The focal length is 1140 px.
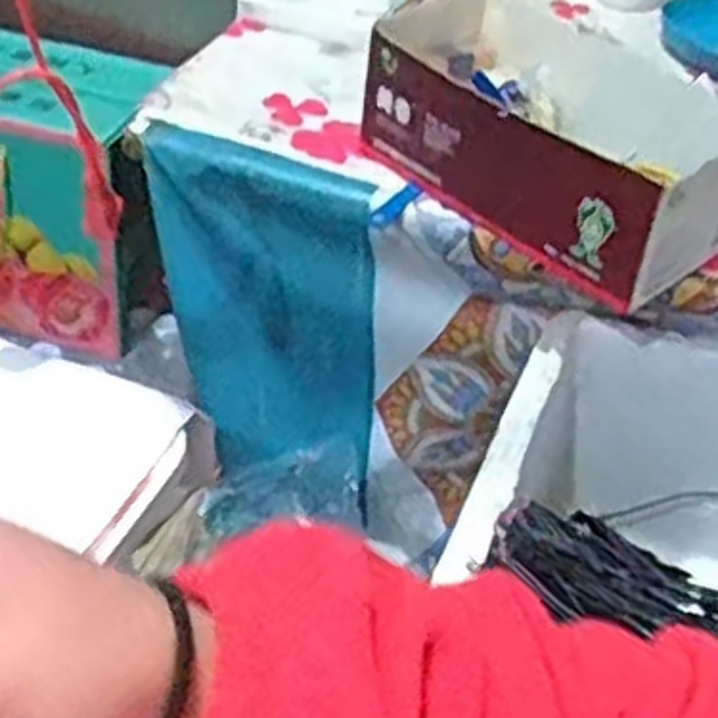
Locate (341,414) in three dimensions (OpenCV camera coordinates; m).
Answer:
(-0.015, 0.047, 0.955)

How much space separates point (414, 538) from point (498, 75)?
1.395 ft

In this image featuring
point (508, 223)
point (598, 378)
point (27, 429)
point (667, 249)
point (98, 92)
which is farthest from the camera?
point (98, 92)

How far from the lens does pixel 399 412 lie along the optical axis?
0.971m

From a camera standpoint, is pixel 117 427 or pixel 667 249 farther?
pixel 667 249

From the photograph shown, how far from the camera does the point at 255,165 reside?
0.841m

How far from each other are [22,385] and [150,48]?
0.604 meters

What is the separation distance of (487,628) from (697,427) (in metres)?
0.570

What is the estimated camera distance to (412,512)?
3.380 ft

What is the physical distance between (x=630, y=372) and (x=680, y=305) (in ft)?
0.284

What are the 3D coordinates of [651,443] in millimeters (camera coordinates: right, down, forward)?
(226, 66, 881)

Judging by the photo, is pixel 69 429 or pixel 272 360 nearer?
pixel 69 429

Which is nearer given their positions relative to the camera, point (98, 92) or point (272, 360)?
point (272, 360)

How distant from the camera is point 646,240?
0.695 metres

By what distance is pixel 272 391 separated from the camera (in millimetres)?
947

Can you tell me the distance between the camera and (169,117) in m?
0.875

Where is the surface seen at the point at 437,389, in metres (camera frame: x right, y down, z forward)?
(0.065, 0.026, 0.944)

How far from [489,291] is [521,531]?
0.729 ft

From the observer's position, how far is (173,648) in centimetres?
28.0

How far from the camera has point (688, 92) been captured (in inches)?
30.52

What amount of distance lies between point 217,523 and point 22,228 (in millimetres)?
326

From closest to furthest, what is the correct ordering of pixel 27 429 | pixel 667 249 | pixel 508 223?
1. pixel 27 429
2. pixel 667 249
3. pixel 508 223

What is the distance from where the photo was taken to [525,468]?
749mm
